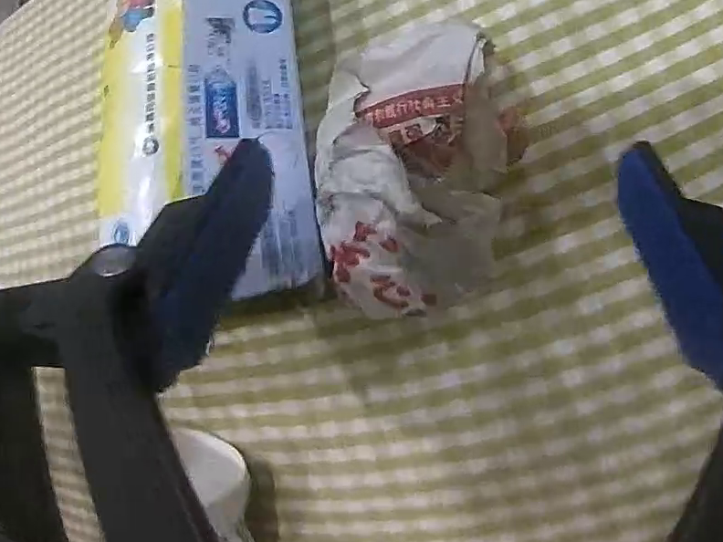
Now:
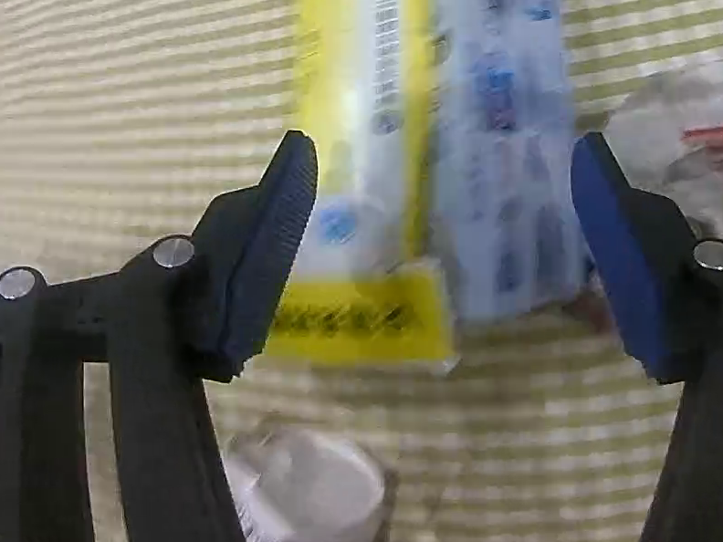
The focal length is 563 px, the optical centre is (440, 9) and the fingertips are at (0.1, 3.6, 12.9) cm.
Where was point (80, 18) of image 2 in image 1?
[8, 111]
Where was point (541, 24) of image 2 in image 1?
[269, 35]
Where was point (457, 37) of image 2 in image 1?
[188, 63]
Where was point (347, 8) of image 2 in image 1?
[126, 58]
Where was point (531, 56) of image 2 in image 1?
[255, 65]
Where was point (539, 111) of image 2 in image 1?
[262, 114]
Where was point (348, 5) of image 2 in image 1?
[127, 56]
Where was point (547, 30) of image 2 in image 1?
[275, 39]
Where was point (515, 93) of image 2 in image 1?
[237, 101]
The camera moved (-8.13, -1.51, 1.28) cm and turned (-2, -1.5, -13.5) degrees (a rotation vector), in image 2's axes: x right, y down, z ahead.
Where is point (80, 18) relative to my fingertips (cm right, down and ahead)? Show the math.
Same point in image 1: (8, 111)
Lens distortion: too large to triangulate
Depth by eye ≈ 28.7 cm
Right of the camera ≈ -21.5 cm
Down from the camera ≈ 0.5 cm
Offset = (right, down, depth) - fingertips = (-21.5, 0.5, 28.7) - (0.1, 3.6, 12.9) = (-21.6, -3.1, 15.8) cm
Between the fingers? no
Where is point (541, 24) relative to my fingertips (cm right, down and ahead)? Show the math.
Same point in image 1: (269, 35)
Lens distortion: small
With the camera's turn undone = (269, 35) rotated by (2, 1.5, 13.5) degrees = (286, -23)
Shift in x = 286 - 541 = -255 px
Pixels from centre = 286 - 440 = -154 px
Depth = (focal length * move right - pixels from centre * move ahead) / shift = (563 * (-8.13) - (-154) * 1.28) / (-255) = (-4577.19 - (-197.12)) / (-255) = -4380.07 / (-255) = 17.2 cm
Right of the camera = (x - centre x) * depth / focal length = (541 - 440) * 17.2 / 563 = 3.1 cm
Down from the camera = (y - centre y) * depth / focal length = (24 - 9) * 17.2 / 563 = 0.5 cm
Offset = (right, down, depth) - fingertips = (3.1, 0.5, 17.2) - (0.1, 3.6, 12.9) = (3.0, -3.1, 4.3) cm
Between the fingers? no
